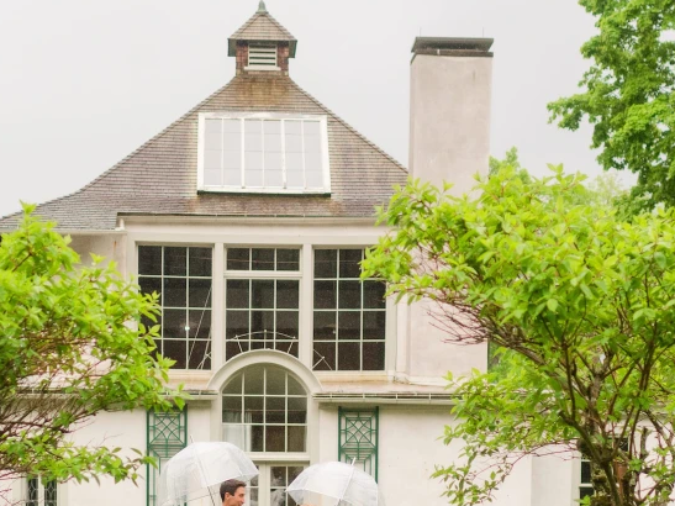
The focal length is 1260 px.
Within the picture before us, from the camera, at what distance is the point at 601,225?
6.98 m

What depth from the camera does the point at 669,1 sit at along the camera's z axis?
2137 centimetres

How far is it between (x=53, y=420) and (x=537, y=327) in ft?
9.02

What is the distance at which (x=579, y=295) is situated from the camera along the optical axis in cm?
646

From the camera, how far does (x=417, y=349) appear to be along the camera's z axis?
69.4ft

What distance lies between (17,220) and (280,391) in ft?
18.7

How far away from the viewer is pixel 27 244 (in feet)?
21.3

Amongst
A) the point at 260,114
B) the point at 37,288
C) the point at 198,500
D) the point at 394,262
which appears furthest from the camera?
the point at 260,114

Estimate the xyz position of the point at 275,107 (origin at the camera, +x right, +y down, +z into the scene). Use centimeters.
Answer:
(-121, -282, 2472)

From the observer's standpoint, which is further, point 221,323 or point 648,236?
point 221,323

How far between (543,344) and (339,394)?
1309 cm

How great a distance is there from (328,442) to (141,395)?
13488 millimetres

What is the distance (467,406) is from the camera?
8.04 m

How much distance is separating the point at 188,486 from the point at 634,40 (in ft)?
37.8

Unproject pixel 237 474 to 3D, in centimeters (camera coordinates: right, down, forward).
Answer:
(-128, 284, 1603)

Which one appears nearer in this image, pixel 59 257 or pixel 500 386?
pixel 59 257

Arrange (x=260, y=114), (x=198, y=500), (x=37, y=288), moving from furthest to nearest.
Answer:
(x=260, y=114), (x=198, y=500), (x=37, y=288)

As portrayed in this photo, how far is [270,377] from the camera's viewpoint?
821 inches

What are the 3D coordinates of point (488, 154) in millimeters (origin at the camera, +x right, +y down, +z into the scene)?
(2510, -1635, 21417)

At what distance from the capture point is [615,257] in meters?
6.67

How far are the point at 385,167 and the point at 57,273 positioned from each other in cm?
1707

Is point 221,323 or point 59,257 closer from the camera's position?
point 59,257

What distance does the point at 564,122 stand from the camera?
22.6 m
